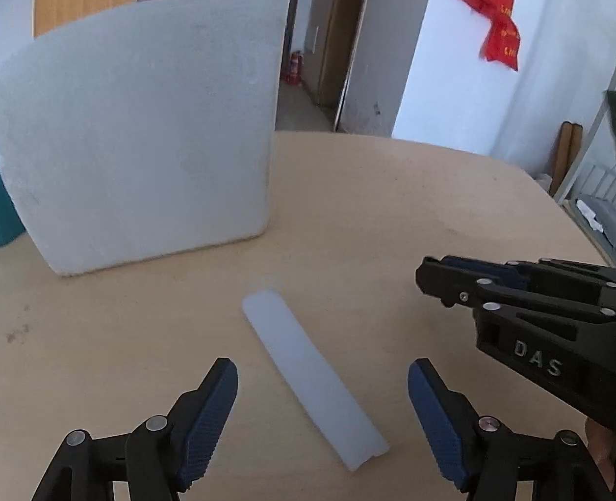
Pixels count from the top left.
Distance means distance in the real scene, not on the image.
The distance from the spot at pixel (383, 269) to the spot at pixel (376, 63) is 68.8 inches.
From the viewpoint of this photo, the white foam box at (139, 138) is 5.1 inches away.
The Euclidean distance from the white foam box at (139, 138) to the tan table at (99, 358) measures 4.8 inches.
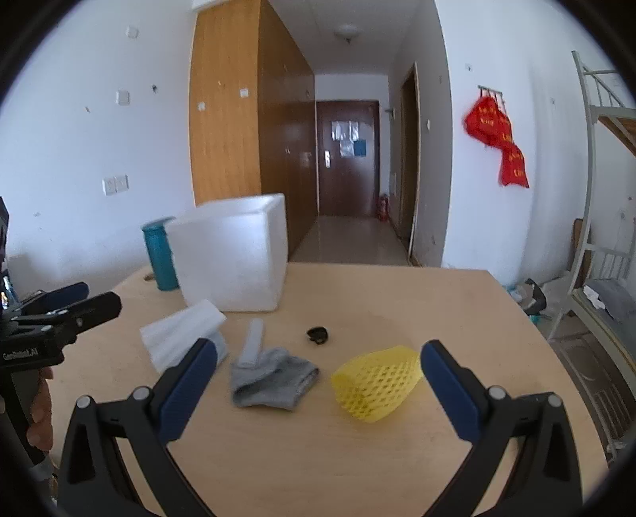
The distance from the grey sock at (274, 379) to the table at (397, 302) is 9.8 inches.
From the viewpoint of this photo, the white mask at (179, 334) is 10.4 inches away.
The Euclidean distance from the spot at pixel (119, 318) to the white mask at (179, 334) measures 9.2 inches.
